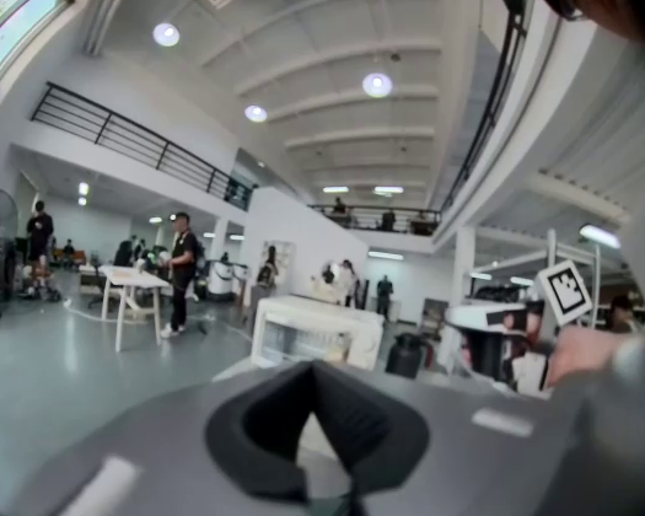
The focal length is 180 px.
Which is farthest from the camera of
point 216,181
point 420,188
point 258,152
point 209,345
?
point 420,188

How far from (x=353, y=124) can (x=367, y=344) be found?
6.719 metres

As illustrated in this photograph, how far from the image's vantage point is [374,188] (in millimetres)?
7875

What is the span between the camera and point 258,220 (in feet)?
16.912

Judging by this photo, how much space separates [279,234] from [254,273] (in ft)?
4.177

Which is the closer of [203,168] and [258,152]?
[203,168]

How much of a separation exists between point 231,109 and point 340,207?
14.929 feet

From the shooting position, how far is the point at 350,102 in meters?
4.489

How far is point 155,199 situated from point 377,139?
6734 mm

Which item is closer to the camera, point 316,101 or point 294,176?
point 316,101

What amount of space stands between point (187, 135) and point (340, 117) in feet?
14.509

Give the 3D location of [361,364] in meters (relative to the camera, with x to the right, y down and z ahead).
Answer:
(0.123, 0.318, 0.502)

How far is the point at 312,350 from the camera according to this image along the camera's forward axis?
780 mm

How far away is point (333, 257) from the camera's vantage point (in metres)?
4.292

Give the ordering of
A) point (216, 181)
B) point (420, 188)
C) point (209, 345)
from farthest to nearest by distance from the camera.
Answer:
point (420, 188) → point (216, 181) → point (209, 345)

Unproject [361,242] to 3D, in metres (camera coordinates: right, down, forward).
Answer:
(0.895, -0.352, 4.173)

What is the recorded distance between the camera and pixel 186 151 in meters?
3.402

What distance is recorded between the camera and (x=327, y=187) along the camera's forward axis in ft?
28.060

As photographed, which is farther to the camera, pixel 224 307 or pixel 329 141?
pixel 329 141

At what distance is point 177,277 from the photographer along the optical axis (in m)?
2.008

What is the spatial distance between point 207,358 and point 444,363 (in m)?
3.441

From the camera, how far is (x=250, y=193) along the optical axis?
18.754 feet

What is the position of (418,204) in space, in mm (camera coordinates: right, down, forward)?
(4504, -2534, 8128)
